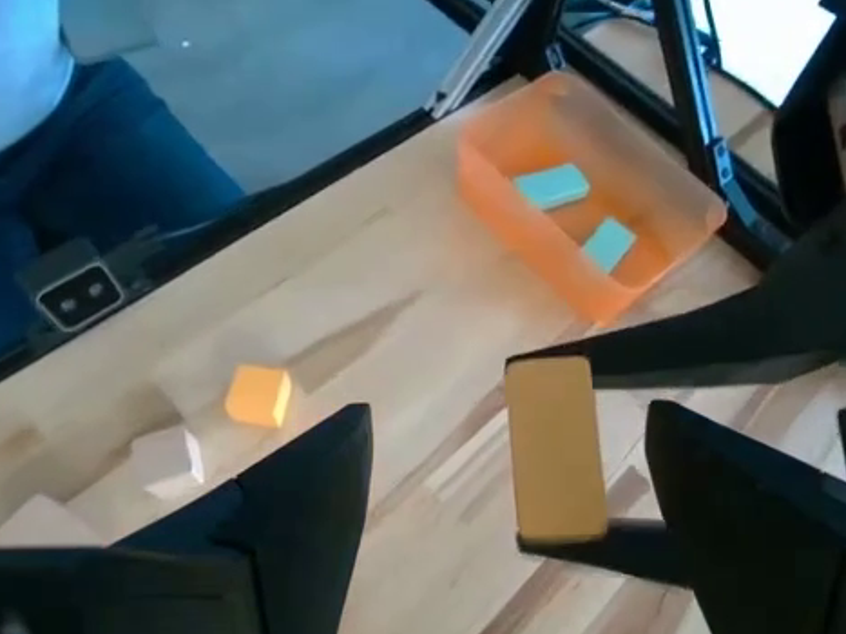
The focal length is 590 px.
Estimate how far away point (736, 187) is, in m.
0.497
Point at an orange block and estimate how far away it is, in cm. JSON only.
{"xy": [259, 386], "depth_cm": 36.2}
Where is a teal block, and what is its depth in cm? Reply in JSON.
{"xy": [553, 187], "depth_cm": 49.2}
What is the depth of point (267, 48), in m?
1.617
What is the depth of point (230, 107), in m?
1.490
